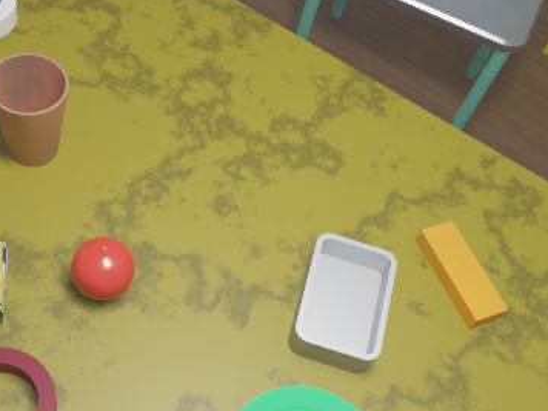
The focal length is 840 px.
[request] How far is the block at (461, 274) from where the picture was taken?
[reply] ~91.9cm
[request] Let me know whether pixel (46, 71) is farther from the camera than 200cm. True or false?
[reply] False
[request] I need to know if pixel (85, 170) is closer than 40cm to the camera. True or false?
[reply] False
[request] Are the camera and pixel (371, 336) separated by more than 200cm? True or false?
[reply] False
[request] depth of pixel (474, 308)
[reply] ~90.0cm
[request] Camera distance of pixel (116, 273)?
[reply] ~80.1cm
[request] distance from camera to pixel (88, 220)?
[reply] ~88.7cm
